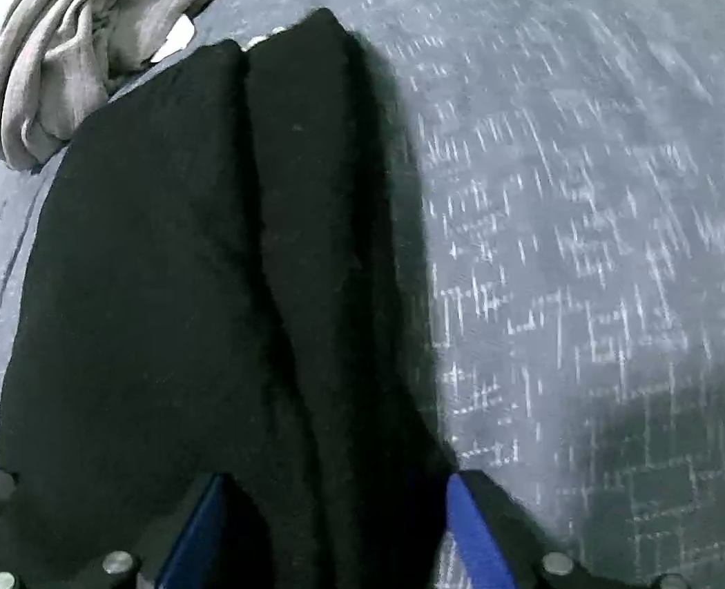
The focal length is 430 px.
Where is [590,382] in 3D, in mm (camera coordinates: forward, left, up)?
(95, -59, -20)

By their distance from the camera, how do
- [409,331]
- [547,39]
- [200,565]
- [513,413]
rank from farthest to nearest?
[547,39]
[409,331]
[513,413]
[200,565]

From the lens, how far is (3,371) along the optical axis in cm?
23.7

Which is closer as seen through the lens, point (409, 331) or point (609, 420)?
point (609, 420)

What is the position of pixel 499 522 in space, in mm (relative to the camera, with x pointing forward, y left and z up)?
(77, -30, -47)

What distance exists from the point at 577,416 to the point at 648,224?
0.208 ft

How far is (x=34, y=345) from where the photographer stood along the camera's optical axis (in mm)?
153

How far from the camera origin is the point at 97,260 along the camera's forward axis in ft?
0.51

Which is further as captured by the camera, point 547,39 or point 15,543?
point 547,39

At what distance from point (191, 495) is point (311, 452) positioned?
32 millimetres

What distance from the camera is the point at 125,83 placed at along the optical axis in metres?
0.36

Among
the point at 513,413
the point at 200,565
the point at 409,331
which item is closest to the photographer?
the point at 200,565

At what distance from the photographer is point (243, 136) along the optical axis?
0.15m

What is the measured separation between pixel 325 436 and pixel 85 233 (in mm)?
157

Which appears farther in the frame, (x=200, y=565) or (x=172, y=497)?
(x=172, y=497)

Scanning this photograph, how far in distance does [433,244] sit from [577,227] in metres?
0.05

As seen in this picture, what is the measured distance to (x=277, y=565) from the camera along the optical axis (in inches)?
3.44

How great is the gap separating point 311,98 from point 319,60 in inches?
1.08

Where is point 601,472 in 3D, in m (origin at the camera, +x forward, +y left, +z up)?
(0.084, -0.059, -0.040)

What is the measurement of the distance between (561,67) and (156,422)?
0.20 m

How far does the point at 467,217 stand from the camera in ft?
0.44

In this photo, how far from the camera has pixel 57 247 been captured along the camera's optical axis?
7.10 inches

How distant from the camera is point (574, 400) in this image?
95 mm
